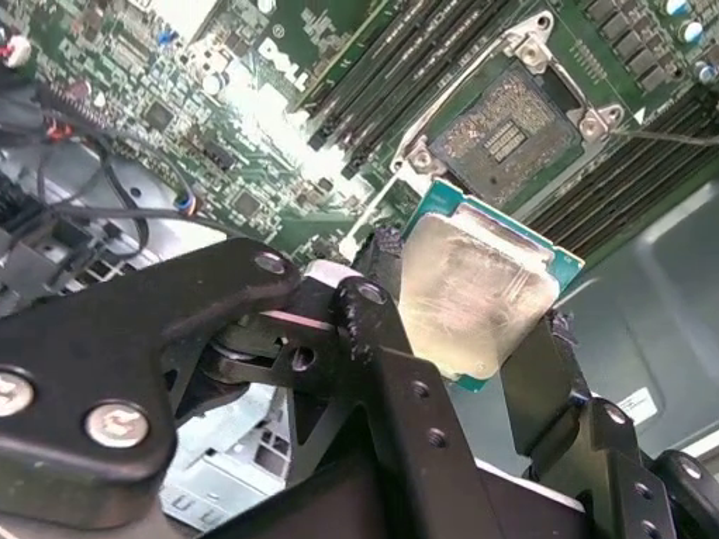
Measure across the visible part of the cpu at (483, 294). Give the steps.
Actual span ≈ 4.4 cm
Opposite edges: (405, 228), (528, 332)
Apparent span = sqrt((528 - 405)^2 + (332 - 228)^2) = 161 px
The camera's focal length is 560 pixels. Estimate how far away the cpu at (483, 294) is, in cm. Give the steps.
Depth = focal length * actual span / apparent span = 560 * 4.4 / 161 = 15.3 cm
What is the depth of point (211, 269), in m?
0.094
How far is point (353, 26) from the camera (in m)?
0.252
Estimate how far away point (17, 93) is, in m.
0.268
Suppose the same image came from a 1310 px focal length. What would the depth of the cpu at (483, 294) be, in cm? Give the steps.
Depth = focal length * actual span / apparent span = 1310 * 4.4 / 161 = 35.8 cm
